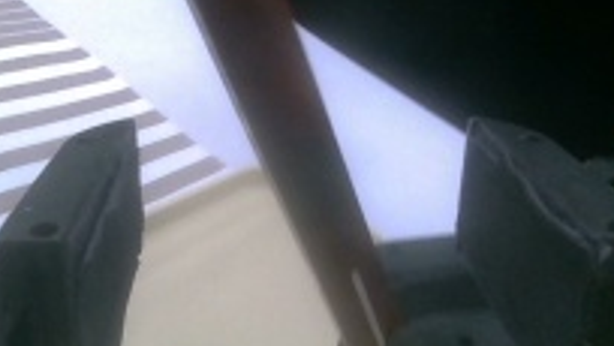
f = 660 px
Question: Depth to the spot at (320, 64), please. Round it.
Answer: 51 cm

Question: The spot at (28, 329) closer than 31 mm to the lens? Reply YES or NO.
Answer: NO

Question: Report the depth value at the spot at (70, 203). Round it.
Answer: 8 cm

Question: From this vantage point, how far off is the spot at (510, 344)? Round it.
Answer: 12 cm

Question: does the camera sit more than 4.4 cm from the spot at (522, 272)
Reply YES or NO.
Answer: YES

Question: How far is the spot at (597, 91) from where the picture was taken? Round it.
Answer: 85 cm

